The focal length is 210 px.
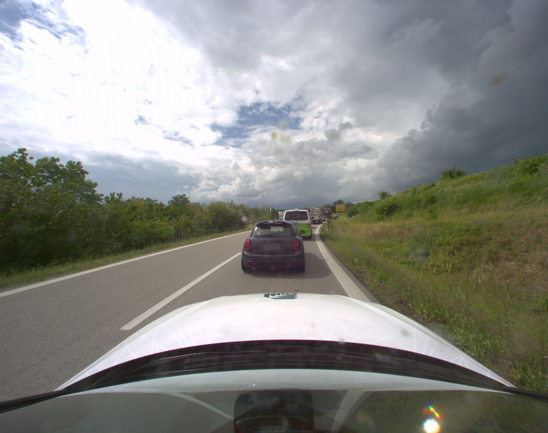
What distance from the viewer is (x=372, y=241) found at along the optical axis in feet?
37.7

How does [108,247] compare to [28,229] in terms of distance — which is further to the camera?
[108,247]

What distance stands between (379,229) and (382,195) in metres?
68.0

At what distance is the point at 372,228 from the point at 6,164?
2602 cm

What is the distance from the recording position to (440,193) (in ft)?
65.2

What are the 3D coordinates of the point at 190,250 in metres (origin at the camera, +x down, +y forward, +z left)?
(1.62, 9.54, 4.08)

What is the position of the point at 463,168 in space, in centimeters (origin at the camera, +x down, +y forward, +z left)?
(-965, 4292, -3890)

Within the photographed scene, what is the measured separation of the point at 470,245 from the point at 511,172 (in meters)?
21.1

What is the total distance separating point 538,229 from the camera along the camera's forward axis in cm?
557

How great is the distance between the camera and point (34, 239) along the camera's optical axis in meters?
10.0

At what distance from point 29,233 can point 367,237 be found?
1718 centimetres

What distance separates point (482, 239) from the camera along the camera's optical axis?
675cm

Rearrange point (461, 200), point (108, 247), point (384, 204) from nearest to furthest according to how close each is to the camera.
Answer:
point (108, 247) < point (461, 200) < point (384, 204)

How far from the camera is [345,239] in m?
12.3

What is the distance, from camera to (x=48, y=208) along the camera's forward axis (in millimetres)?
9378

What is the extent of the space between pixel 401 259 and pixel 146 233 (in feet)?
56.2

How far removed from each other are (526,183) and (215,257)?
18668mm

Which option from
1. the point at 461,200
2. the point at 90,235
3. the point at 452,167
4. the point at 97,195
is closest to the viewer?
the point at 90,235

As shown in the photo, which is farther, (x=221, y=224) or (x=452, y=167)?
(x=452, y=167)

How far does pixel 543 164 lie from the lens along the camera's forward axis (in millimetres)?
15220

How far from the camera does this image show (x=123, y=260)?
299 inches

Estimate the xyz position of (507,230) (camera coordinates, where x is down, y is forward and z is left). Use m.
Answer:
(0.46, 6.26, -7.02)

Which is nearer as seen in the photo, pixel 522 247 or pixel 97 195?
pixel 522 247
